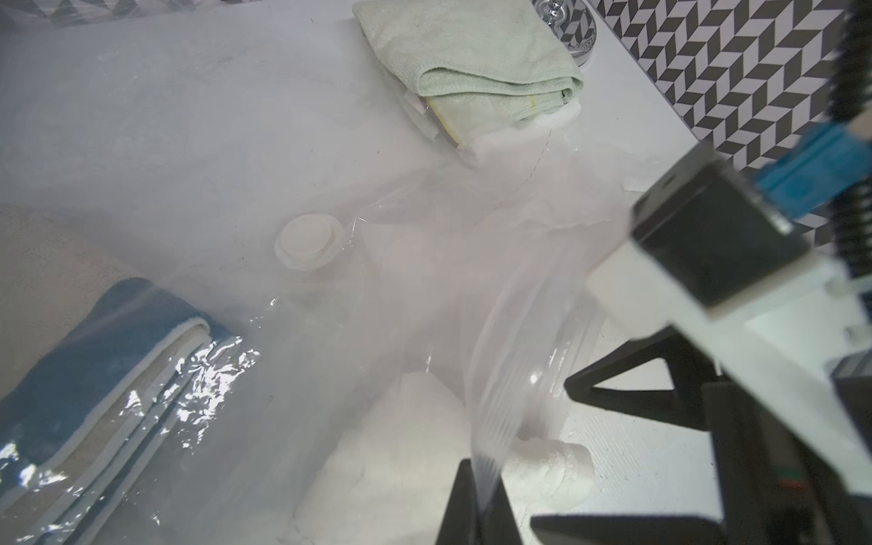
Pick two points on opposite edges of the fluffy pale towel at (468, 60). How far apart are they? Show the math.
Real size ≈ 21.1 cm
Edges: (379, 60), (573, 60)
Size in pixels = 573 - 379 = 194 px
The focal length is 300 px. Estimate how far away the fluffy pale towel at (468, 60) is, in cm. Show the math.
Depth = focal length · real size / size in pixels = 300 · 21.1 / 194 = 32.6 cm
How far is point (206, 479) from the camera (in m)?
0.215
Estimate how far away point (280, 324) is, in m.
0.254
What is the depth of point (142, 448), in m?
0.204
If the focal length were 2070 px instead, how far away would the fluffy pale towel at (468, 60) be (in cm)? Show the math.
Depth = focal length · real size / size in pixels = 2070 · 21.1 / 194 = 225.1 cm
